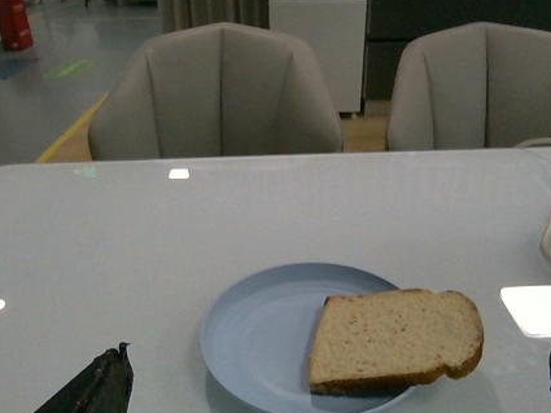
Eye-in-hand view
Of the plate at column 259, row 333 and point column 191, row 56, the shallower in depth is the plate at column 259, row 333.
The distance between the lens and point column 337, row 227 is 659 millimetres.
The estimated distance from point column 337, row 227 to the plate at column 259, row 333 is 224 millimetres.
